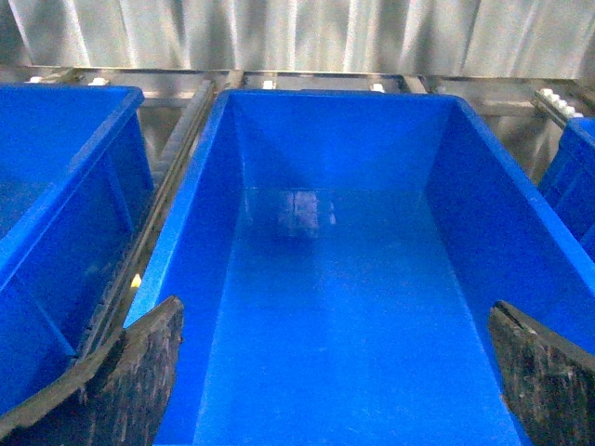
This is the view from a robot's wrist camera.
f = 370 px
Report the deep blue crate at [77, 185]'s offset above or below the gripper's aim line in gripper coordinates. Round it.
8 cm down

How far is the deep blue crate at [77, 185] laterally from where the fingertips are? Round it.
23 cm to the left

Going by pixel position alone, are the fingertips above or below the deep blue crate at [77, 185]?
below

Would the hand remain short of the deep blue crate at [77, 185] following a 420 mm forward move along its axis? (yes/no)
no

